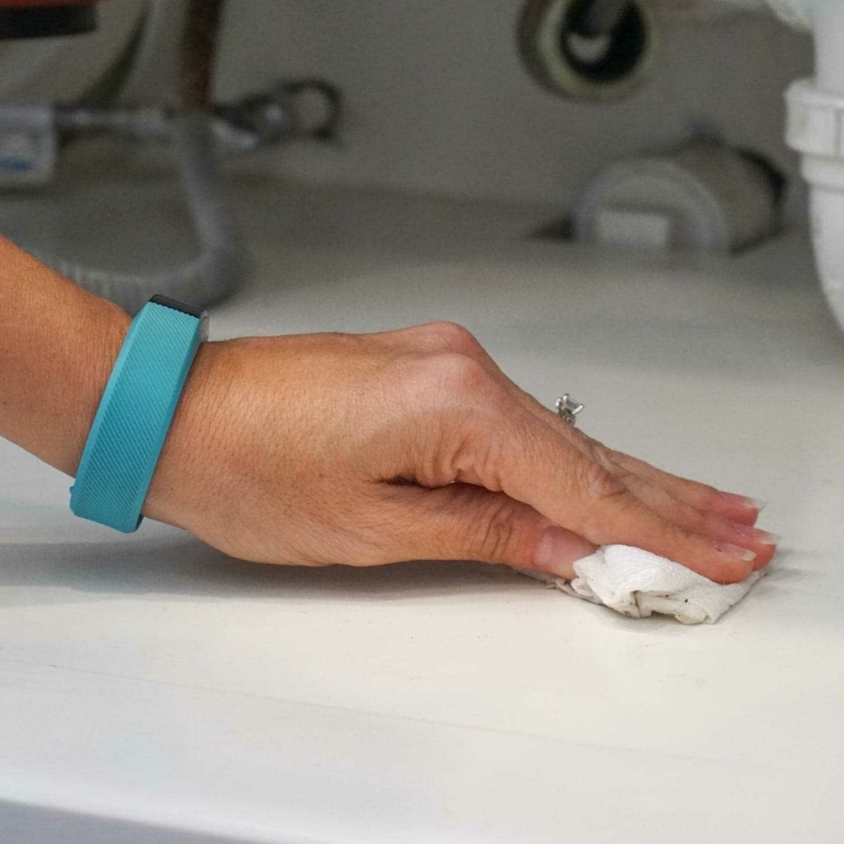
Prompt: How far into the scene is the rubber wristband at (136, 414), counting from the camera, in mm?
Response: 494

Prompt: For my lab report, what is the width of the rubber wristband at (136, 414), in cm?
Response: 1.9

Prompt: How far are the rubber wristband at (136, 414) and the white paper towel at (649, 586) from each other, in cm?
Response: 14.0

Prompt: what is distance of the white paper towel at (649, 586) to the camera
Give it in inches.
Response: 19.5

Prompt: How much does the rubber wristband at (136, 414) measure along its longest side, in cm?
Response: 6.0

